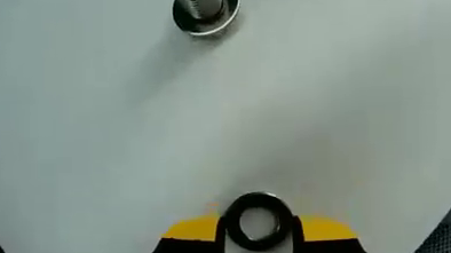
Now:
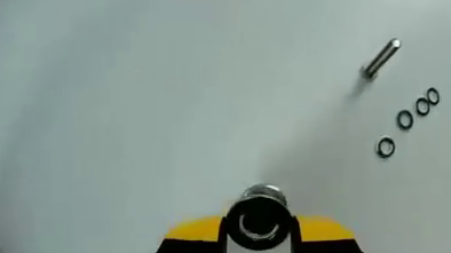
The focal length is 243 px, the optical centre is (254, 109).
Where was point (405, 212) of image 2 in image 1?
[417, 74]
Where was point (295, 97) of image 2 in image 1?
out of view
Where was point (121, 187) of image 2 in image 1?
[58, 17]
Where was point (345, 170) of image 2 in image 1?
out of view
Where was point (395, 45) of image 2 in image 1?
out of view
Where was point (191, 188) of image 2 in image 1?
[129, 1]
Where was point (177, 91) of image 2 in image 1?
out of view
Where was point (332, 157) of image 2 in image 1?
out of view
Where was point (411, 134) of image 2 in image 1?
out of view
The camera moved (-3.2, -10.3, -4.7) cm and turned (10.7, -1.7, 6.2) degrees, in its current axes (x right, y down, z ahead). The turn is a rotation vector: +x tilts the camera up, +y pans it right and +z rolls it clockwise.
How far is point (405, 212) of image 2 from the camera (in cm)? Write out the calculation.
Match in image 1: (417, 74)
Lens distortion: too large to triangulate
Depth by eye ~ 17.6 cm
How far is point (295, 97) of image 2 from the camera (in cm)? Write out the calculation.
Match in image 1: out of view, so can't triangulate
Depth by eye ~ 20.8 cm
